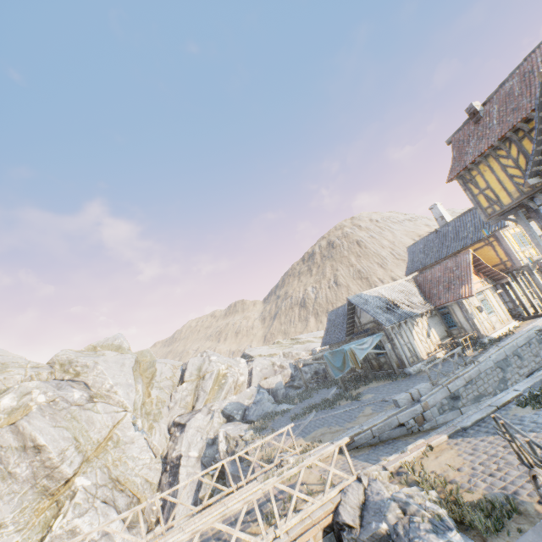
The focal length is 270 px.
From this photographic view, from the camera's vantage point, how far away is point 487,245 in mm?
21969

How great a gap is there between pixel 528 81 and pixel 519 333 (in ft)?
47.1

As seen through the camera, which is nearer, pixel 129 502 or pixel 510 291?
pixel 129 502

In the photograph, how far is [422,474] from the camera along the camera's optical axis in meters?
7.32

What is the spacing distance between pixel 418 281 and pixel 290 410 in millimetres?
15411

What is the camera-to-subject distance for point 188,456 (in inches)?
814

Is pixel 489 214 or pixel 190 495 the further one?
pixel 190 495

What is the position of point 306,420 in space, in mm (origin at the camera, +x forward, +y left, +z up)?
(16844, -2184, -9290)

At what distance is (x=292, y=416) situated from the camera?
18422 mm

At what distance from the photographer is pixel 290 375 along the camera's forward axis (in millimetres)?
30203

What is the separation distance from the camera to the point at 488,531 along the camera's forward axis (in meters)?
5.17

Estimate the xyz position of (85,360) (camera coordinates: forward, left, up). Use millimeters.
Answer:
(25562, 17534, -8428)

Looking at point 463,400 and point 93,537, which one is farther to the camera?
point 93,537

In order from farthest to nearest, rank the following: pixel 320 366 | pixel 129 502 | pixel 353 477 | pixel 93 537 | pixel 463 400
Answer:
pixel 320 366 > pixel 129 502 > pixel 93 537 > pixel 463 400 > pixel 353 477

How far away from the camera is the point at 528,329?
1759 centimetres

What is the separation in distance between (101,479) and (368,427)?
742 inches

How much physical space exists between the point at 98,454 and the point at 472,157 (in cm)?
3080

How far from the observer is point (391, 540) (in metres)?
6.01

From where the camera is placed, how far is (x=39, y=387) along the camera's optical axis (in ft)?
68.9

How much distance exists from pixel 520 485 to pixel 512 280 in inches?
893

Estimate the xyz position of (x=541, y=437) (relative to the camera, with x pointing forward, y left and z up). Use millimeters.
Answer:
(7203, -7192, -4423)

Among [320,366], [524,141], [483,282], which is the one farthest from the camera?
[320,366]

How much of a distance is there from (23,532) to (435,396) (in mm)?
23957
